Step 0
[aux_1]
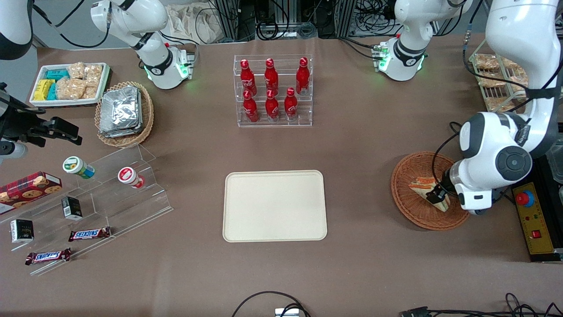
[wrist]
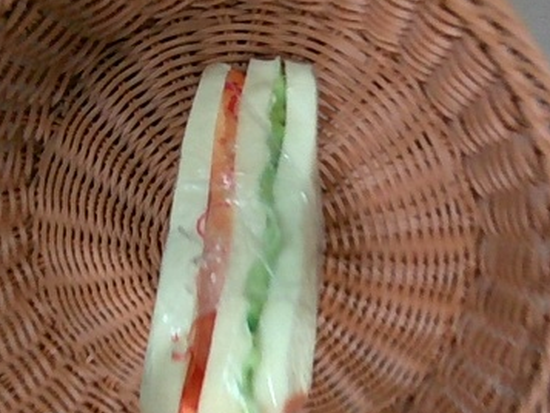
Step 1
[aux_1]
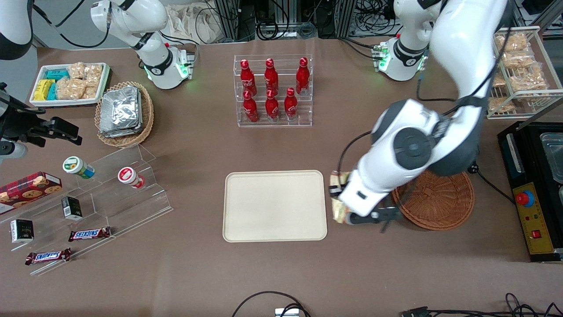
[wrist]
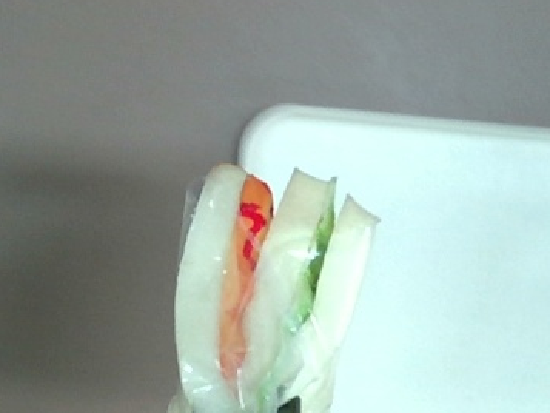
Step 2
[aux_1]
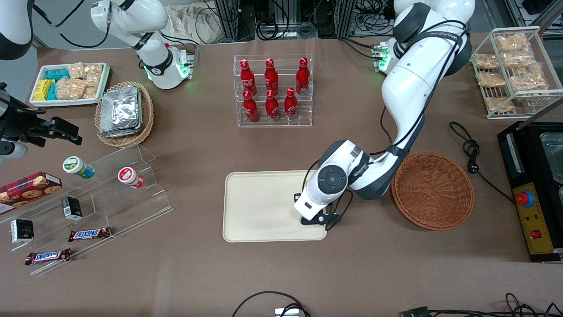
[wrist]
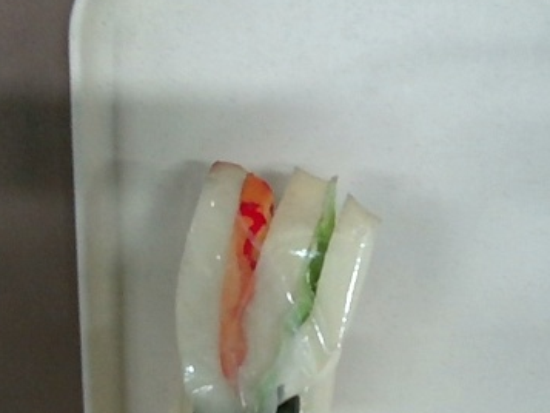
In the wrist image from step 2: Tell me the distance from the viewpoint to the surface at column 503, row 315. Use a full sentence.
The picture puts the surface at column 503, row 315 at a depth of 21.2 centimeters.
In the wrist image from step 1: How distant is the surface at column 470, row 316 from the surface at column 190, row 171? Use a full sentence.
The distance from the surface at column 190, row 171 to the surface at column 470, row 316 is 23.6 centimeters.
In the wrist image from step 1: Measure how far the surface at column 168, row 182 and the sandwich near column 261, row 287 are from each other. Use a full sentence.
Measured point to point, the surface at column 168, row 182 and the sandwich near column 261, row 287 are 26.8 centimeters apart.
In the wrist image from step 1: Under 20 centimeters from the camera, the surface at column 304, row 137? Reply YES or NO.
NO
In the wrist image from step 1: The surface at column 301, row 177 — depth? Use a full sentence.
Along the camera's viewing axis, the surface at column 301, row 177 is 18.3 centimeters out.
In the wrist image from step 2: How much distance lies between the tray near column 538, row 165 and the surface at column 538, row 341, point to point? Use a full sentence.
The estimated distance from the surface at column 538, row 341 to the tray near column 538, row 165 is 6.6 centimeters.
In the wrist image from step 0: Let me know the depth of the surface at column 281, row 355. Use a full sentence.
The depth of the surface at column 281, row 355 is 18.8 centimeters.
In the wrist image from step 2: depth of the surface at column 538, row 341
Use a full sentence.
The estimated depth of the surface at column 538, row 341 from the camera is 21.5 centimeters.
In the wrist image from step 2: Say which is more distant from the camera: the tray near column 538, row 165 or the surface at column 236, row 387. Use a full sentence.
Between the surface at column 236, row 387 and the tray near column 538, row 165, the one that lies farther from the camera is the tray near column 538, row 165.
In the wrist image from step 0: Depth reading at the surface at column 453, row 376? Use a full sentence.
The surface at column 453, row 376 sits 26.6 centimeters from the camera.
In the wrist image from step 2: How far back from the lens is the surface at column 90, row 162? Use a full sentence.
In camera coordinates, the surface at column 90, row 162 has a depth of 19.0 centimeters.
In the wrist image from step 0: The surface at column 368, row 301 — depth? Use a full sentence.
The picture puts the surface at column 368, row 301 at a depth of 27.1 centimeters.
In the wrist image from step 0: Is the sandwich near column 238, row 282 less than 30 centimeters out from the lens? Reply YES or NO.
YES
